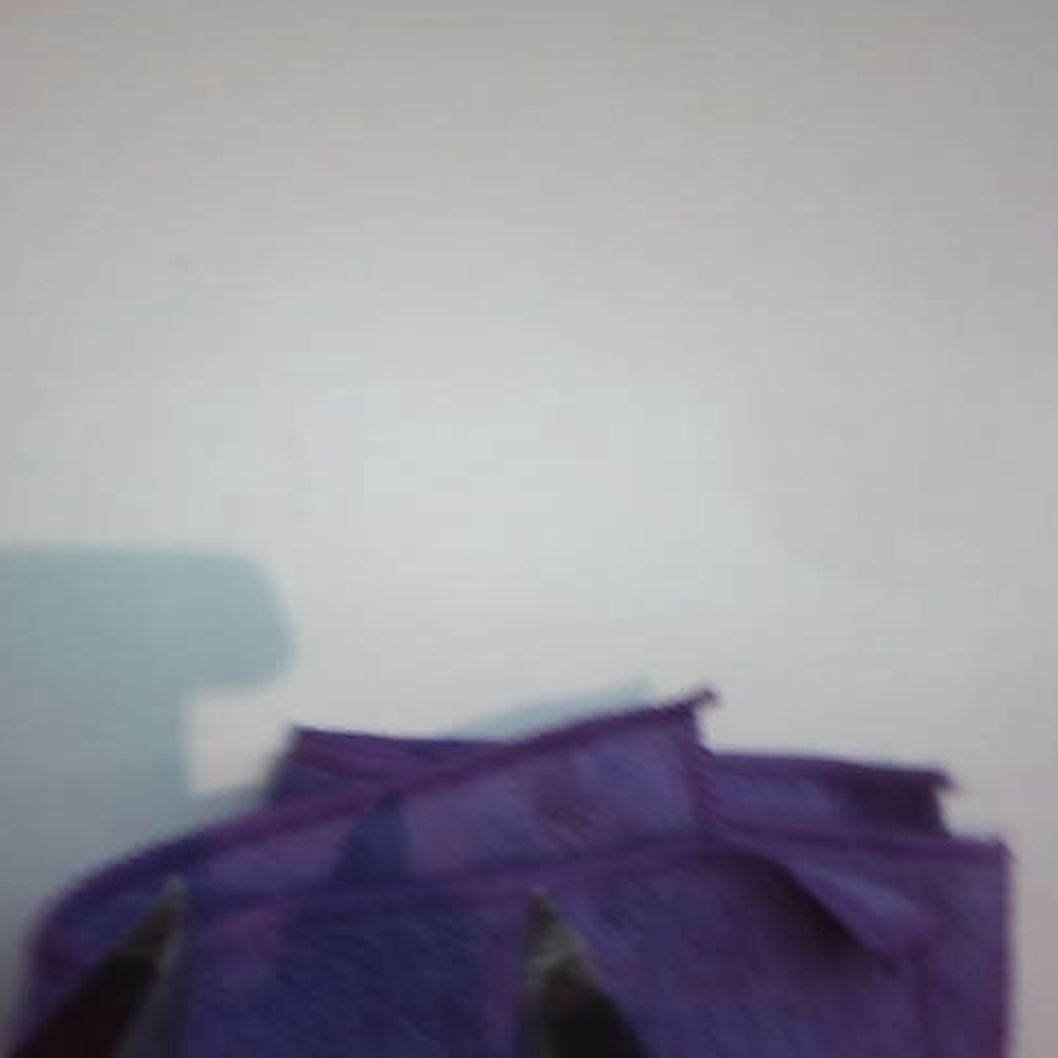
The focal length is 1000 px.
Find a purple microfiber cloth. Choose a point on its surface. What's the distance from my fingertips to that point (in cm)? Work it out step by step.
Where the fingertips would meet: pixel (355, 933), depth ~ 9.5 cm
Purple microfiber cloth: pixel (765, 926), depth ~ 18.0 cm
Forward = object depth - fingertip depth = 18.0 - 9.5 = 8.5 cm
Right of the fingertips ~ 6.5 cm
Down from the fingertips ~ 3.3 cm
Total distance = sqrt(forward**2 + right**2 + down**2) = sqrt(8.5**2 + 6.5**2 + 3.3**2) = 11.2 cm
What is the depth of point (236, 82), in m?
0.231
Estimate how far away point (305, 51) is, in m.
0.238
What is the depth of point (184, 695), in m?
0.185
